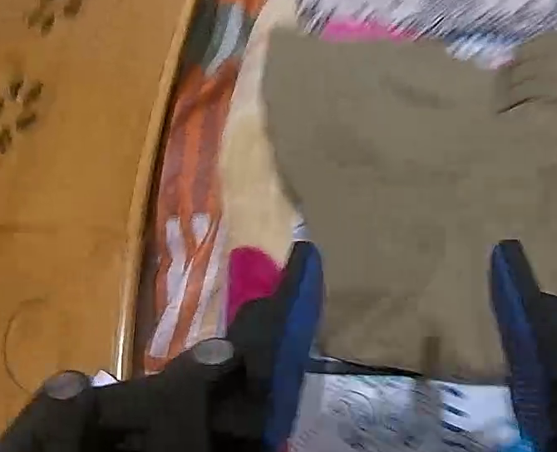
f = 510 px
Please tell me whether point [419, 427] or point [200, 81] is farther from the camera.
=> point [200, 81]
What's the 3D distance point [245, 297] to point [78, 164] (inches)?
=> 7.3
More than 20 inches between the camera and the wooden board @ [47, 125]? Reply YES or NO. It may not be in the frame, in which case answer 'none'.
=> NO
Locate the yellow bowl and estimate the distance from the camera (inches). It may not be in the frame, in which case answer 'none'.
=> none
